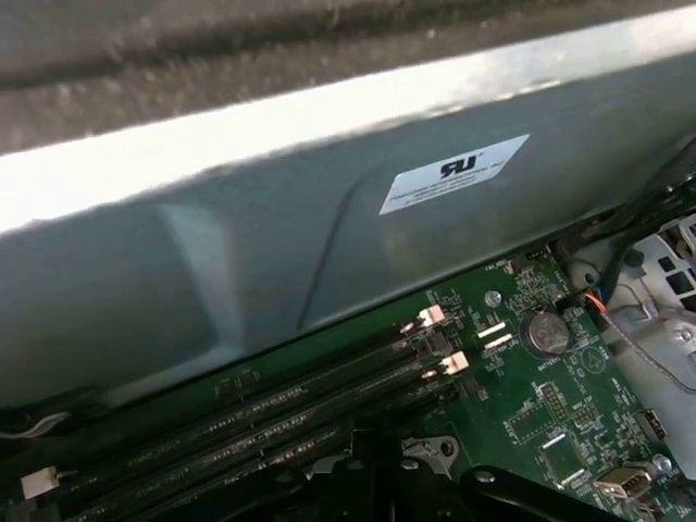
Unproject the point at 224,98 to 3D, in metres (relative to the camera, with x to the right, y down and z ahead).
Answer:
(-0.010, -0.013, 0.033)

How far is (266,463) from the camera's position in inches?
6.12

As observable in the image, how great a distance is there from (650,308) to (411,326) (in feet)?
0.474

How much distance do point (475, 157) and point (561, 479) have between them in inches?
6.21

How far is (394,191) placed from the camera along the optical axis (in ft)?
0.268

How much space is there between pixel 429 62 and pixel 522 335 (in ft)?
0.589

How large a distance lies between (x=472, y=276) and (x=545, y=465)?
8.5 centimetres

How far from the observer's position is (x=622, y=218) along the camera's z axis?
0.563 ft

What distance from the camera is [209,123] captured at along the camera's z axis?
0.105 feet

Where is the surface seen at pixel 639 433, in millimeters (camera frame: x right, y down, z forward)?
(131, 75, 191)

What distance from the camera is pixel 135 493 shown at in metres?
0.144

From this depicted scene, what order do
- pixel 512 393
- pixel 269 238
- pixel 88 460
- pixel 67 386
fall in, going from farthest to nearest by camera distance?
pixel 512 393 → pixel 88 460 → pixel 67 386 → pixel 269 238

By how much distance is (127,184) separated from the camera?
30 mm

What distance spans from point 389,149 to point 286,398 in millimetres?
125

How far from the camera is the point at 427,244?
133mm

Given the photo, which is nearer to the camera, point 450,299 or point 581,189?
point 581,189

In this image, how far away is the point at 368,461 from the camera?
10.7cm

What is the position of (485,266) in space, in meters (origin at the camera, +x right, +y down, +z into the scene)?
(0.066, 0.000, 0.206)

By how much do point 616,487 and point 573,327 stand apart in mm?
68

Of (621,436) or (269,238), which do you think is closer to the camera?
(269,238)

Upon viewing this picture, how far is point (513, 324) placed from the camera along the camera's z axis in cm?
19.8

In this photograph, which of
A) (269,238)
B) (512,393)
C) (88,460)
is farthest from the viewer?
(512,393)

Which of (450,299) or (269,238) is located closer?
(269,238)
